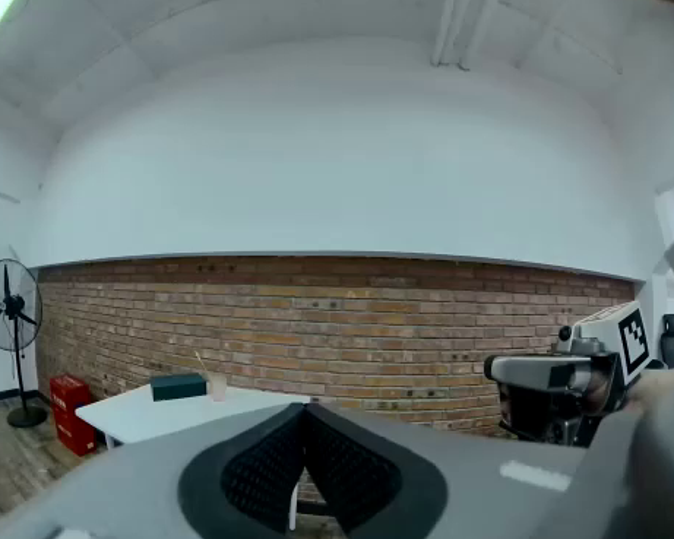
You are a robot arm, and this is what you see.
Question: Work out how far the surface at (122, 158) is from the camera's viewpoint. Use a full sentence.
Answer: From where the picture was taken, the surface at (122, 158) is about 106.8 centimetres away.

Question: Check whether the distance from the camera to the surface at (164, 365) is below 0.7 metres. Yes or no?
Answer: no

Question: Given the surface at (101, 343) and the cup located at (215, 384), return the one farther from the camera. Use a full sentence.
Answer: For the surface at (101, 343) versus the cup located at (215, 384), the deeper object is the surface at (101, 343).

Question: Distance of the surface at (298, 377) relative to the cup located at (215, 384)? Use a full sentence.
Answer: The distance of the cup located at (215, 384) from the surface at (298, 377) is about 39.0 centimetres.

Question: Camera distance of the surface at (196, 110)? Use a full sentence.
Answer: Measured from the camera, the surface at (196, 110) is 111.5 centimetres away.

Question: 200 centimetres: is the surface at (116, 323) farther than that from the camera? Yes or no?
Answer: no

